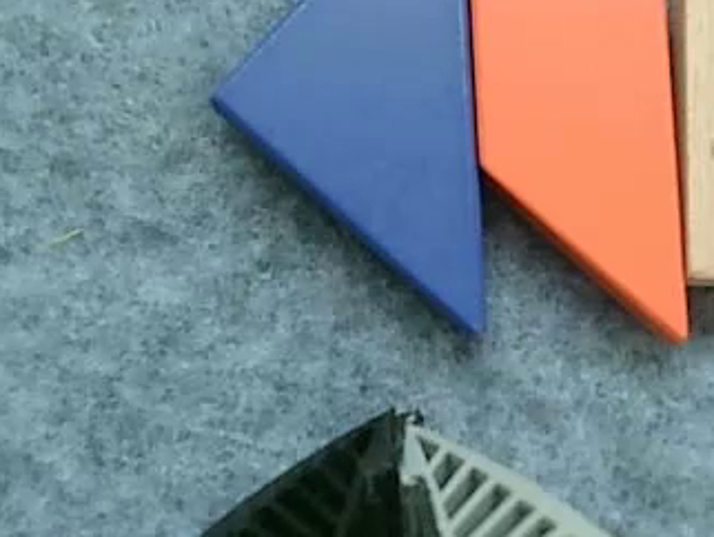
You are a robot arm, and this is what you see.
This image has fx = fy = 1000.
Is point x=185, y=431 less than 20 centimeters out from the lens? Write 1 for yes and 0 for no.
1
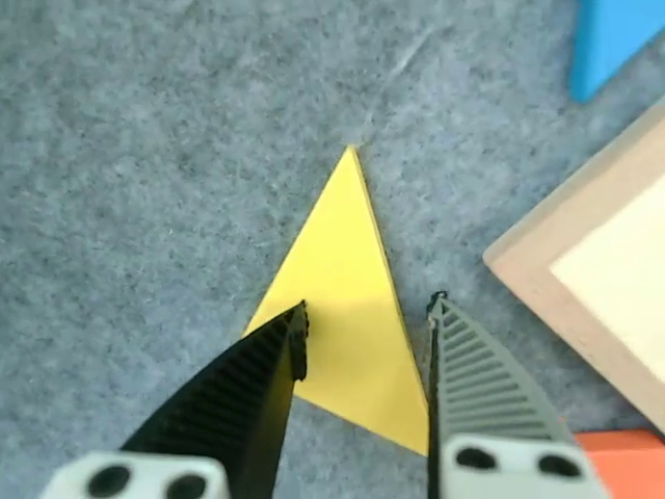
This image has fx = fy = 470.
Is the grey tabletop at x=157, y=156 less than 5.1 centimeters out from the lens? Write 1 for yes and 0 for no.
0
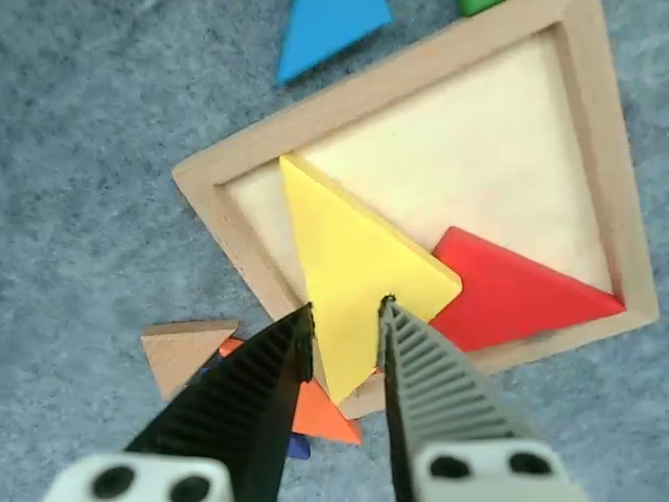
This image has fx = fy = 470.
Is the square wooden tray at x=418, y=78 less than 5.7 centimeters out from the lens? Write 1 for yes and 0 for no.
0
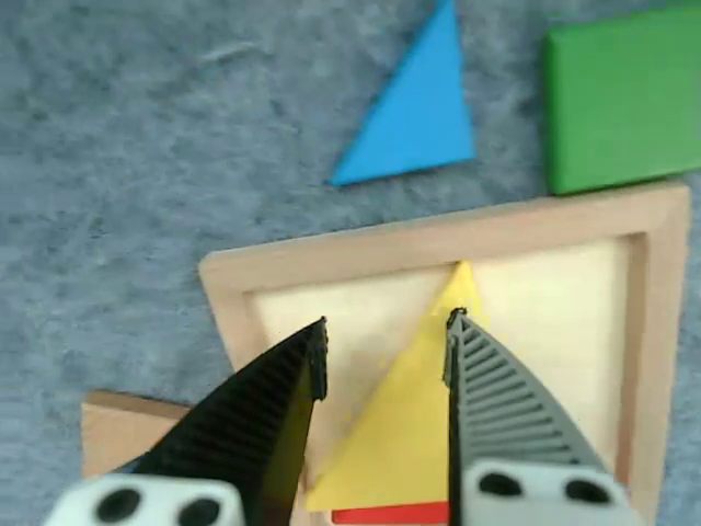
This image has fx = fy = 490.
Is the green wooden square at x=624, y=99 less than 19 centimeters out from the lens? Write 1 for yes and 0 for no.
1
